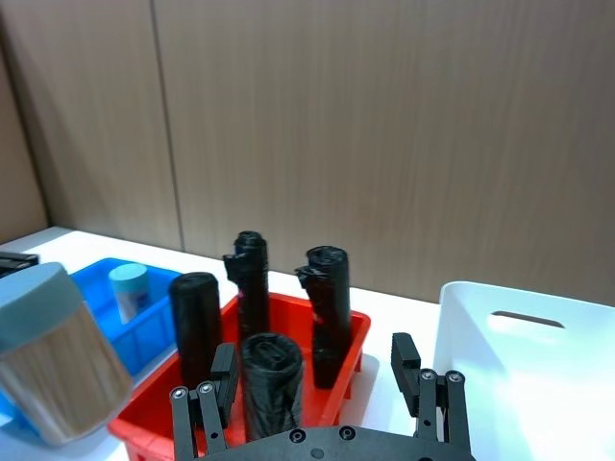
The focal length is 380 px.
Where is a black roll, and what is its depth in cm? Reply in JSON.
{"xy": [272, 360], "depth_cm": 24.8}
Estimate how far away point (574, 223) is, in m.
0.495
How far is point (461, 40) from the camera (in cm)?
47.2
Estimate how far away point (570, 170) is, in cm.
47.7
